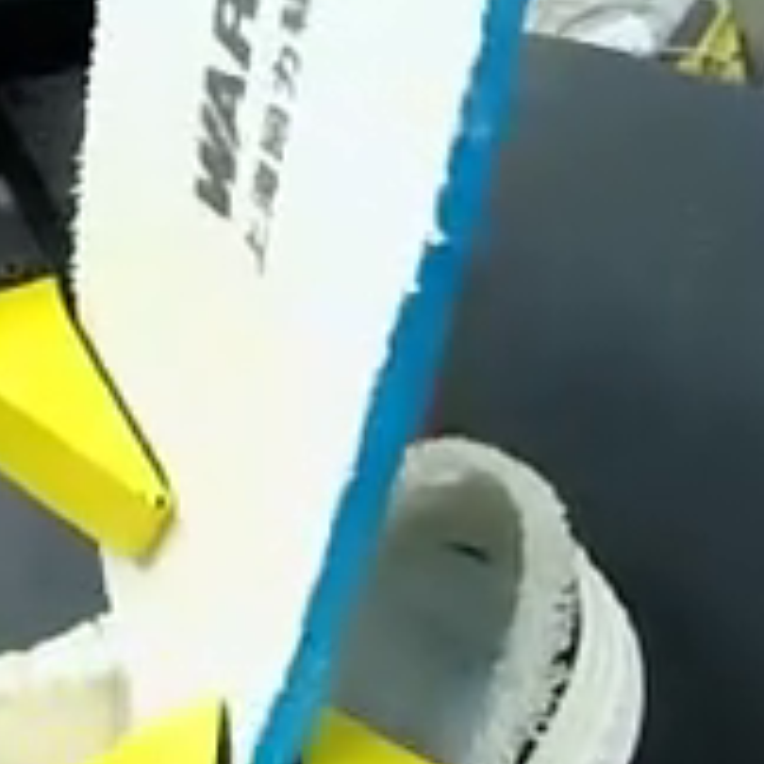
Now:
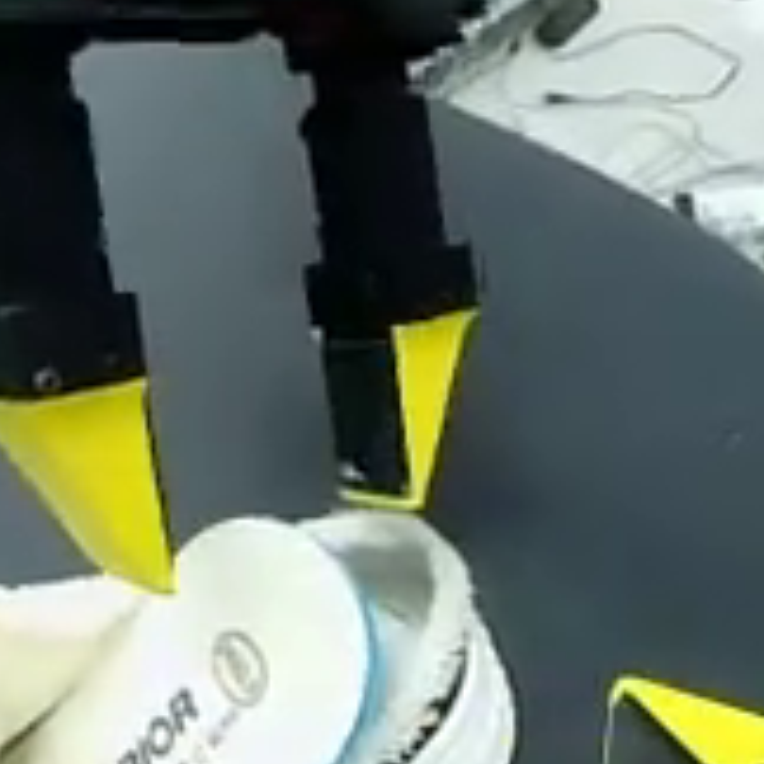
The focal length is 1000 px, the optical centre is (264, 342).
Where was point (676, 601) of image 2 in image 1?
[728, 418]
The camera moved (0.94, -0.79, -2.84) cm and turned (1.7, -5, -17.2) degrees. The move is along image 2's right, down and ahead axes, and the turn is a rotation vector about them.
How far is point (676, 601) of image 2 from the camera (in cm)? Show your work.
Match in image 1: (728, 418)
Lens distortion: too large to triangulate
Estimated depth ≈ 22.1 cm
